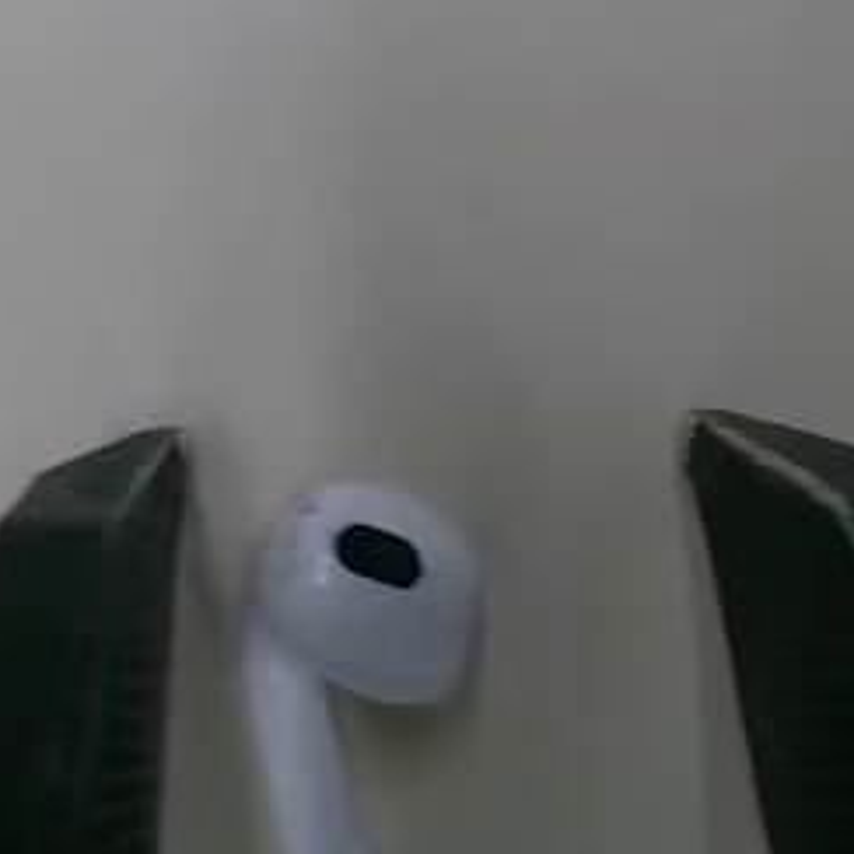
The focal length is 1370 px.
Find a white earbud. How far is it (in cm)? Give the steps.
Location: (369, 586)
Edges: (273, 823), (418, 501)
Size in pixels = sqrt((418 - 273)**2 + (823 - 501)**2) = 353 px
Physical size ~ 2.6 cm
Distance = focal length * physical size / size in pixels = 1370 * 2.6 / 353 = 10.1 cm
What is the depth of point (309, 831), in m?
0.099
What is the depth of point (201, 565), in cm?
10.2
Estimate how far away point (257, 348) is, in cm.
10.1
